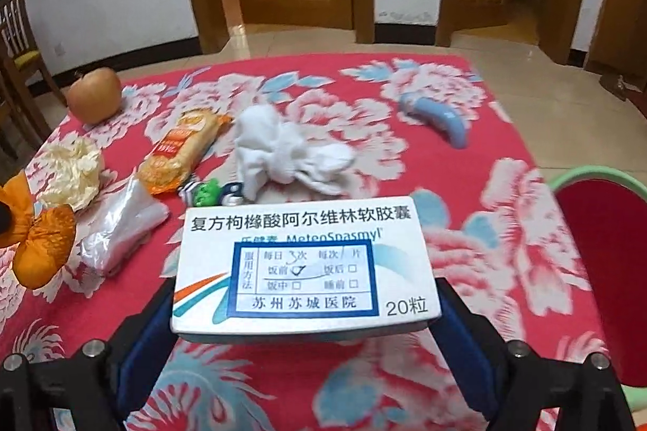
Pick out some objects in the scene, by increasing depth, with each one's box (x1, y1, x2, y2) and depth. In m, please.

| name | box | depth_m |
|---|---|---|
| orange plastic object | [13, 204, 76, 289] | 0.148 |
| clear plastic bag | [80, 174, 169, 276] | 0.187 |
| small green toy | [193, 178, 221, 207] | 0.209 |
| white cloth | [235, 105, 355, 201] | 0.210 |
| crumpled yellow paper | [38, 137, 103, 212] | 0.223 |
| orange snack package | [138, 109, 232, 195] | 0.236 |
| blue curved object | [399, 93, 468, 149] | 0.248 |
| brown round fruit | [66, 68, 122, 125] | 0.300 |

